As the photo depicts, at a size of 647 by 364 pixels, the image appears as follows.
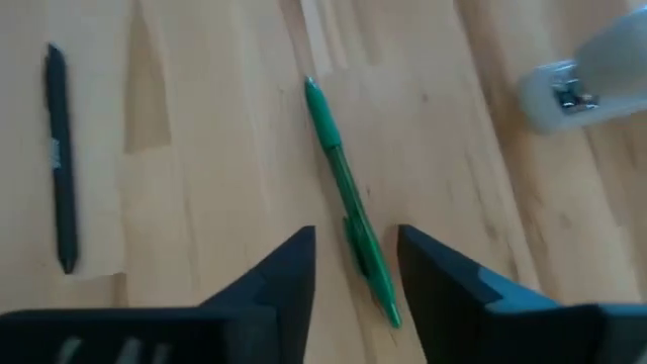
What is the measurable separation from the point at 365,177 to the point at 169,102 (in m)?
0.129

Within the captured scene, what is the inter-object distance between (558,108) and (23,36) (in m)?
0.334

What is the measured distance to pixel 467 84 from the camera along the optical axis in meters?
0.183

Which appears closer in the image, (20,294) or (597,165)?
(597,165)

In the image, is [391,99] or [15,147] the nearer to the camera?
[391,99]

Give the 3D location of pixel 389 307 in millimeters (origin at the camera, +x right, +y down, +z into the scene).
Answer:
(31, 65, 169)

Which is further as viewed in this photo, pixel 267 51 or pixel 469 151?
pixel 267 51

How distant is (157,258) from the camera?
0.618 ft

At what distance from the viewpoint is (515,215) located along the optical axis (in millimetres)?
171

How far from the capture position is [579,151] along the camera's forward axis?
17.1cm

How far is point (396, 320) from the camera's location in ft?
0.552

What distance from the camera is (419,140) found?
182 millimetres

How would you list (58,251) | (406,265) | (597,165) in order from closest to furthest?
(406,265), (597,165), (58,251)

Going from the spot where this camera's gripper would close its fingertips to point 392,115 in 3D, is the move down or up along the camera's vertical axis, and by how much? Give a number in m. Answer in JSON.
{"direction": "up", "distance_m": 0.056}

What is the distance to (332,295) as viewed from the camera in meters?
0.175

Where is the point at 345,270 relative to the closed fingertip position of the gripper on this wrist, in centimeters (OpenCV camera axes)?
(-0.2, 2.9, 6.7)

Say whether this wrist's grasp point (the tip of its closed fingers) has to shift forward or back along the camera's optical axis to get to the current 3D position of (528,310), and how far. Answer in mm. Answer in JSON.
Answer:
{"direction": "back", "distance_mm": 53}

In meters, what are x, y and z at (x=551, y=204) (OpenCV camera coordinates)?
(0.115, 0.011, 0.169)

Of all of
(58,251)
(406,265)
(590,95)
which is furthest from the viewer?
(58,251)

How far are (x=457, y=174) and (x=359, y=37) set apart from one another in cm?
9.7

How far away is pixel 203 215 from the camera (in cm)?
18.9

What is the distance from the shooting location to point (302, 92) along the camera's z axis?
0.631ft

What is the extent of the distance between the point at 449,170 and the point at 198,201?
0.468ft

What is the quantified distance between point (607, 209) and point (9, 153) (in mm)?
351

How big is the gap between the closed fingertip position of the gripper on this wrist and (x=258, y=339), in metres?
0.065

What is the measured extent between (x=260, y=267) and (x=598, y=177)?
0.601 ft

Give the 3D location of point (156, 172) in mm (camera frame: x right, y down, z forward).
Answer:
(-104, -6, 196)
